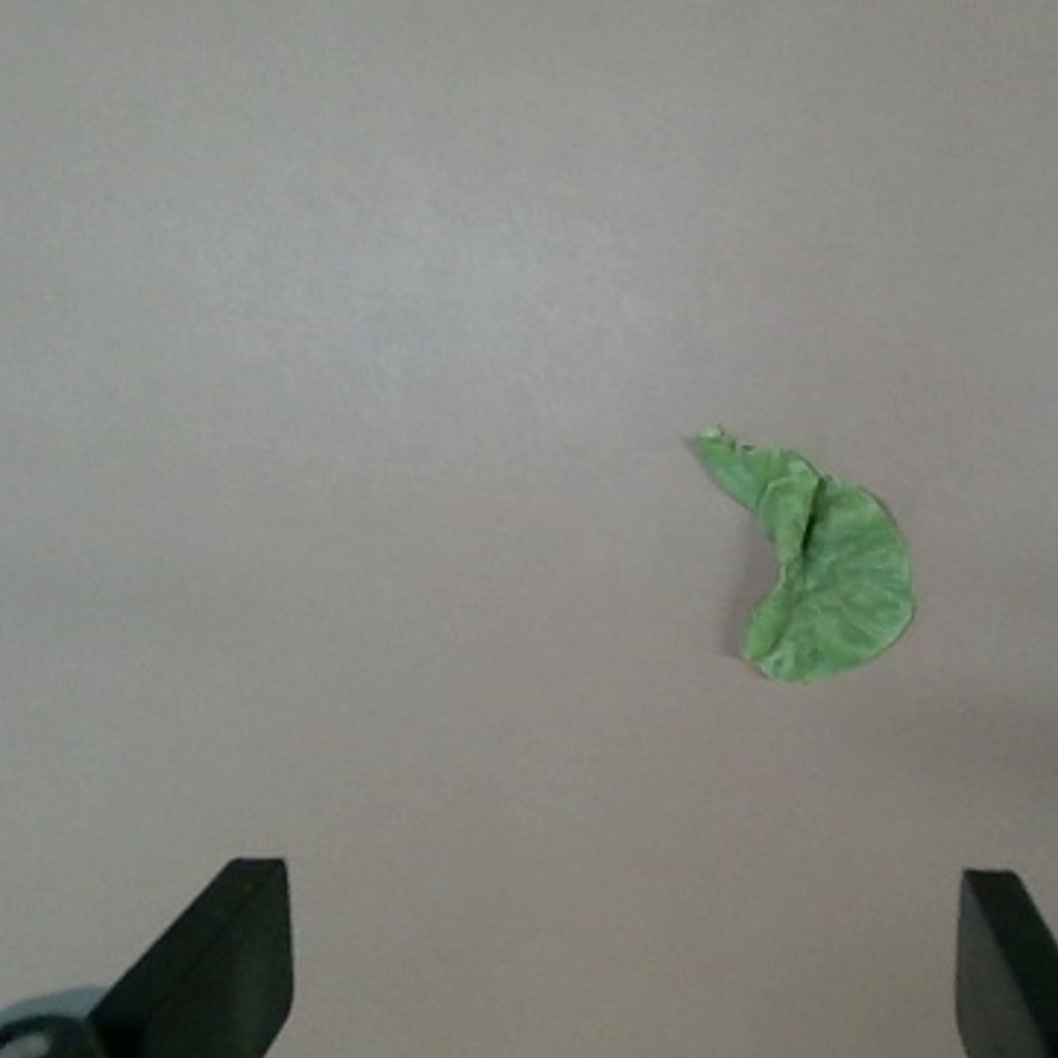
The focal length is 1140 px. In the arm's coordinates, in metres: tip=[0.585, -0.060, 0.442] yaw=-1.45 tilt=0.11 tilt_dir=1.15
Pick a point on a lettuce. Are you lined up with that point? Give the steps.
Lettuce: pixel (822, 567)
Spot straight below the gripper: (757, 584)
Error right in the picture ~ 0.034 m
Error up in the picture ~ 0.010 m
Picture right, in the arm's axes = (cos(yaw), sin(yaw)) = (cos(-1.45), sin(-1.45)) = (0.121, -0.993)
Picture up, in the arm's axes = (-sin(yaw), cos(yaw)) = (0.993, 0.121)
Move = error right * picture right + error up * picture up = 0.034 * (0.121, -0.993) + 0.010 * (0.993, 0.121) = (0.014, -0.033) m
Goal = tip + move = (0.585, -0.060) + (0.014, -0.033) = (0.599, -0.093) m
Distance to move = sqrt(0.014**2 + (-0.033)**2) = 0.036 m
Lined up (within 0.02 m)? 0.036 >= 0.02, so no
